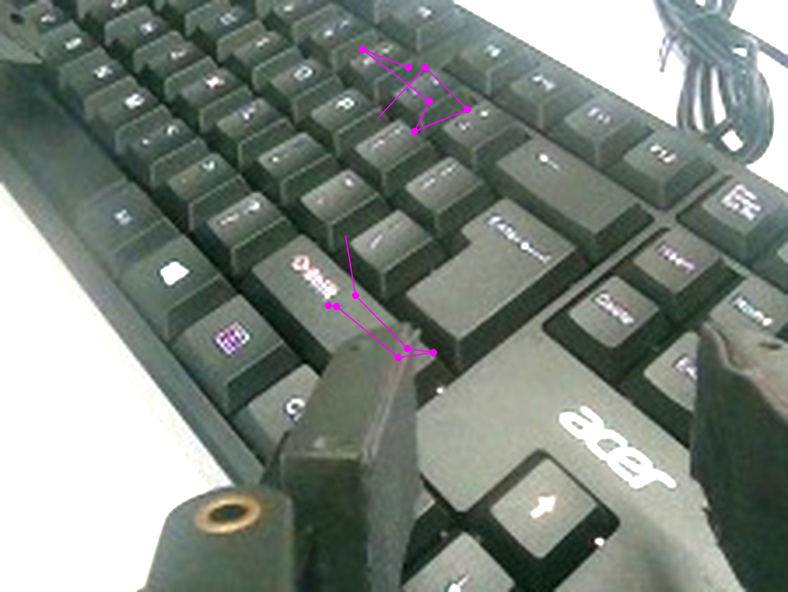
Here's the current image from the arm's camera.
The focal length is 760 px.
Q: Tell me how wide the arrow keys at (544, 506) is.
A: About 0.6 in across.
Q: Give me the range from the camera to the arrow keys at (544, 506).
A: It's 5.0 in away.
